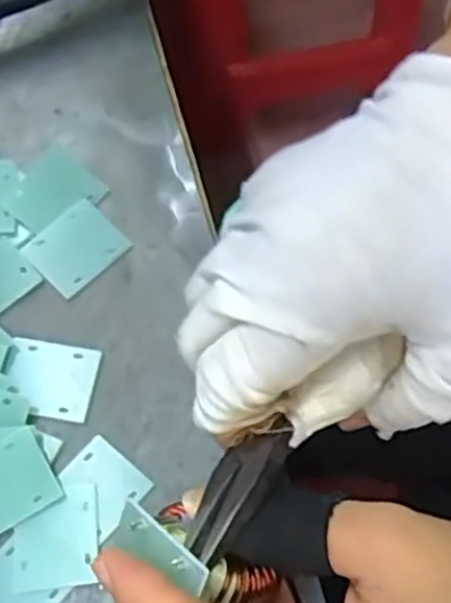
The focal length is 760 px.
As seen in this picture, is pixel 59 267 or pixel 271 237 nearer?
pixel 271 237

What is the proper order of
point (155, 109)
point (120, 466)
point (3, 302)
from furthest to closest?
point (155, 109) > point (3, 302) > point (120, 466)

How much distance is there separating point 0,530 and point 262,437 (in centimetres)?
10.8

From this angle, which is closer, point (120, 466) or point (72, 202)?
point (120, 466)

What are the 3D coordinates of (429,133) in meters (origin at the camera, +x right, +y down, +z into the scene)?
(0.053, -0.043, 0.199)

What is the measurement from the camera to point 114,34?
14.38 inches

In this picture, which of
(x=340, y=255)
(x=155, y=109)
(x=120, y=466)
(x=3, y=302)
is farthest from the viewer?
(x=155, y=109)

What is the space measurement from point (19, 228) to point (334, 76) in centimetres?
94.4

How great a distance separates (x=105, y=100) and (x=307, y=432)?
0.636 feet

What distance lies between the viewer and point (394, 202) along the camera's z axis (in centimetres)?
19.3

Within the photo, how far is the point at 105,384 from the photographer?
0.943 feet

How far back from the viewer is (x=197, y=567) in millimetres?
195

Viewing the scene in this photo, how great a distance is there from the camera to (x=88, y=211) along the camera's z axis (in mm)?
319

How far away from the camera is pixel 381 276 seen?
192 mm

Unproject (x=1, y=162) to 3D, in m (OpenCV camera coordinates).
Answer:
(-0.094, -0.058, 0.330)

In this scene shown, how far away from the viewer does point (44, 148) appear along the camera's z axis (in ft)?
1.092

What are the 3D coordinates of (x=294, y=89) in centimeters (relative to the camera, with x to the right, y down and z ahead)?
(10.3, -31.5, 116.8)

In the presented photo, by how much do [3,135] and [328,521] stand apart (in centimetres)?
22.5

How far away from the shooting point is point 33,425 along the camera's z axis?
280 mm

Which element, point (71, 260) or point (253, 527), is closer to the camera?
point (253, 527)

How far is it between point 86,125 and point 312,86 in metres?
0.888

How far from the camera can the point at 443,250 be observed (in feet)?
0.622

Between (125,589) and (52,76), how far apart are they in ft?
0.795
